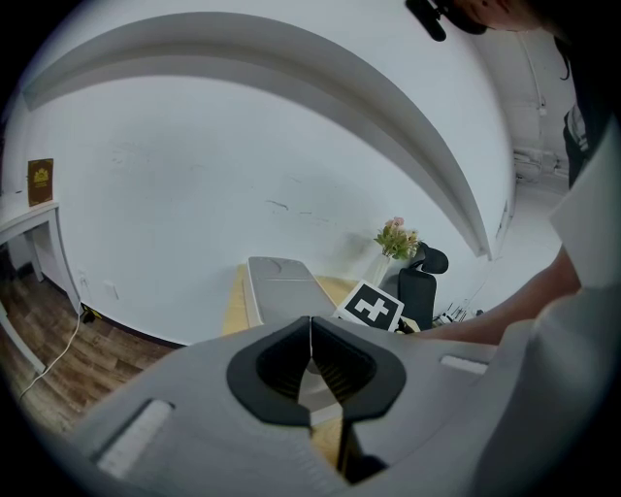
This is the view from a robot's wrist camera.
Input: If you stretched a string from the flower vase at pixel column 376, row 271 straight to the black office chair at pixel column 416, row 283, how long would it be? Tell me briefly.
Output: About 455 millimeters.
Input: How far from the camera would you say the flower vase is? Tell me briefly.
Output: 560 millimeters, roughly.
